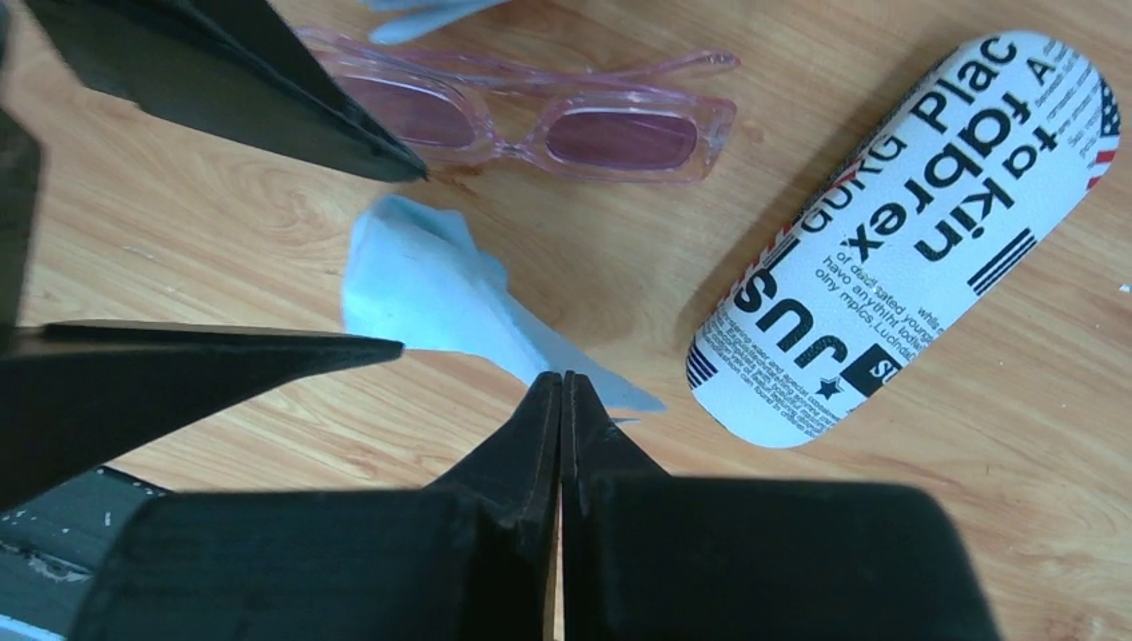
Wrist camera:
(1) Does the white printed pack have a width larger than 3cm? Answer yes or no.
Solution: yes
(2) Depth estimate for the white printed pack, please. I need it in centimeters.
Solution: approx. 17.1cm
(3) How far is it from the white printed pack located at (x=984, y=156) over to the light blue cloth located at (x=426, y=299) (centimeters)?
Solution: approx. 17.7cm
